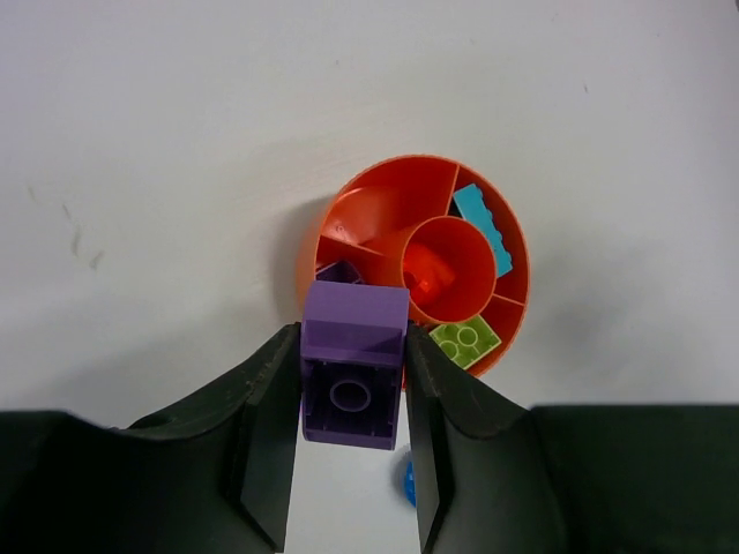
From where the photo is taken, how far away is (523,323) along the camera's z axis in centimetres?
41.3

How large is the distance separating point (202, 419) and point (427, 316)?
18.8 cm

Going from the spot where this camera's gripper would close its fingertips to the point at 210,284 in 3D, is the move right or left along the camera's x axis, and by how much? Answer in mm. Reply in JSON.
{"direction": "left", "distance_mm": 111}

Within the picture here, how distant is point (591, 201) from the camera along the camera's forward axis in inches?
17.65

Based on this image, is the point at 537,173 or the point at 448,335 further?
the point at 537,173

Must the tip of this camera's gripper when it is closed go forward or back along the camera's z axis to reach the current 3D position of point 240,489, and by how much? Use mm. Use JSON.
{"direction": "back", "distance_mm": 77}

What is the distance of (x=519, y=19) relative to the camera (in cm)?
43.1

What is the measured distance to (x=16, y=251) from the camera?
11.31 inches

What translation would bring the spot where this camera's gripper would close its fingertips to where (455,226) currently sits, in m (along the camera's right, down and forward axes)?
(0.056, -0.049, 0.123)

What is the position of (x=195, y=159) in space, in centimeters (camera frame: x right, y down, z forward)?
(-12.9, -8.5, 32.6)

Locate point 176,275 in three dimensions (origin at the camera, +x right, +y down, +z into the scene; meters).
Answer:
(-0.139, -0.002, 0.318)

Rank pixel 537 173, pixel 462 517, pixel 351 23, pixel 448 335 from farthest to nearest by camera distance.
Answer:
pixel 537 173, pixel 351 23, pixel 448 335, pixel 462 517

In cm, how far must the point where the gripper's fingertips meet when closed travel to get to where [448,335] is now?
15.3

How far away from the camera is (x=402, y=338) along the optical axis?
132 millimetres

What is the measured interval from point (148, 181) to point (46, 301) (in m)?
0.102

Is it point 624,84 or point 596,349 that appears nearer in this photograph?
point 596,349

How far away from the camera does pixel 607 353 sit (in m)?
0.445

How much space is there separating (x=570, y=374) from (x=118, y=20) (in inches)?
18.56

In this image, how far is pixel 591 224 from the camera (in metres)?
0.447

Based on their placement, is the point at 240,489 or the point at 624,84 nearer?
the point at 240,489

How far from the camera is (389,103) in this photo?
380 mm

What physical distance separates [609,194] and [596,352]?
0.160 meters

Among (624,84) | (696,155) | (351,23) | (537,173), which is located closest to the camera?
(351,23)

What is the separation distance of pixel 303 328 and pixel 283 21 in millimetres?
313

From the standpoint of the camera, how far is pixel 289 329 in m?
0.137

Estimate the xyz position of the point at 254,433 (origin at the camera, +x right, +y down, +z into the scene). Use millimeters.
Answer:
(-21, 28, 81)

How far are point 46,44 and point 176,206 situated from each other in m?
0.132
